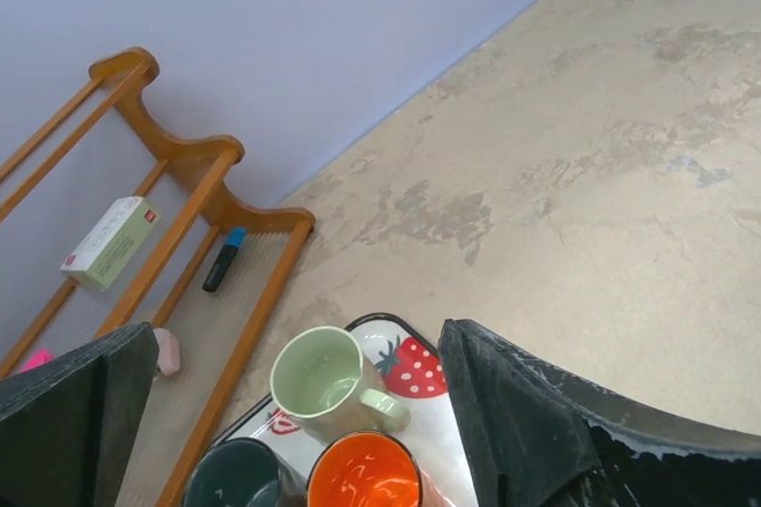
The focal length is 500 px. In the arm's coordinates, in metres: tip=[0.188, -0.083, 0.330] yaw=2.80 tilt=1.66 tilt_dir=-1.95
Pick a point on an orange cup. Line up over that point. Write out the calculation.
Orange cup: at (370, 485)
Where the gripper would land: below the image
Offset right in the image: about -0.075 m
Offset up in the image: about 0.070 m
Image right, in the arm's axes = (cos(yaw), sin(yaw)) = (cos(2.80), sin(2.80)) = (-0.942, 0.335)
Image up, in the arm's axes = (-sin(yaw), cos(yaw)) = (-0.335, -0.942)
Move = offset right * image right + offset up * image up = -0.075 * (-0.942, 0.335) + 0.070 * (-0.335, -0.942) = (0.047, -0.091) m
New position = tip + move = (0.188, -0.083) + (0.047, -0.091) = (0.235, -0.174) m
Distance to move = sqrt(0.047^2 + (-0.091)^2) = 0.102 m
Already lined up (within 0.02 m)? 0.102 >= 0.02, so no
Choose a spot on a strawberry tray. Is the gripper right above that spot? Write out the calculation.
Strawberry tray: at (401, 353)
Where the gripper would land: below the image
Offset right in the image: about -0.043 m
Offset up in the image: about 0.208 m
Image right, in the arm's axes = (cos(yaw), sin(yaw)) = (cos(2.80), sin(2.80)) = (-0.942, 0.335)
Image up, in the arm's axes = (-sin(yaw), cos(yaw)) = (-0.335, -0.942)
Move = offset right * image right + offset up * image up = -0.043 * (-0.942, 0.335) + 0.208 * (-0.335, -0.942) = (-0.029, -0.210) m
New position = tip + move = (0.188, -0.083) + (-0.029, -0.210) = (0.159, -0.293) m
Distance to move = sqrt((-0.029)^2 + (-0.210)^2) = 0.212 m
Lined up (within 0.02 m)? 0.212 >= 0.02, so no
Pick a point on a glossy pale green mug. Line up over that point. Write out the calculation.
Glossy pale green mug: at (312, 388)
Where the gripper would land: below the image
Offset right in the image: about -0.124 m
Offset up in the image: about 0.166 m
Image right, in the arm's axes = (cos(yaw), sin(yaw)) = (cos(2.80), sin(2.80)) = (-0.942, 0.335)
Image up, in the arm's axes = (-sin(yaw), cos(yaw)) = (-0.335, -0.942)
Move = offset right * image right + offset up * image up = -0.124 * (-0.942, 0.335) + 0.166 * (-0.335, -0.942) = (0.061, -0.198) m
New position = tip + move = (0.188, -0.083) + (0.061, -0.198) = (0.249, -0.281) m
Distance to move = sqrt(0.061^2 + (-0.198)^2) = 0.207 m
Already lined up (within 0.02 m)? 0.207 >= 0.02, so no
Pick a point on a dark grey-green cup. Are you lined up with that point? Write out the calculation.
Dark grey-green cup: at (244, 486)
Where the gripper would land: below the image
Offset right in the image: about -0.193 m
Offset up in the image: about 0.089 m
Image right, in the arm's axes = (cos(yaw), sin(yaw)) = (cos(2.80), sin(2.80)) = (-0.942, 0.335)
Image up, in the arm's axes = (-sin(yaw), cos(yaw)) = (-0.335, -0.942)
Move = offset right * image right + offset up * image up = -0.193 * (-0.942, 0.335) + 0.089 * (-0.335, -0.942) = (0.152, -0.148) m
New position = tip + move = (0.188, -0.083) + (0.152, -0.148) = (0.340, -0.231) m
Distance to move = sqrt(0.152^2 + (-0.148)^2) = 0.212 m
Lined up (within 0.02 m)? 0.212 >= 0.02, so no
